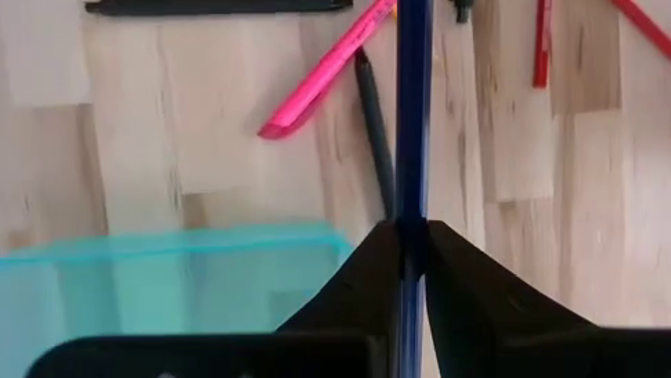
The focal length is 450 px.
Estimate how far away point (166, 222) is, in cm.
26.2
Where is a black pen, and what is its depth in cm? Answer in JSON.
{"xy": [132, 3], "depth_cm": 24.7}
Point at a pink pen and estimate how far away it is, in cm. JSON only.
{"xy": [288, 117], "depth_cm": 25.0}
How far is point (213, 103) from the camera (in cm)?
25.7
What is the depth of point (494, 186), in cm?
27.1
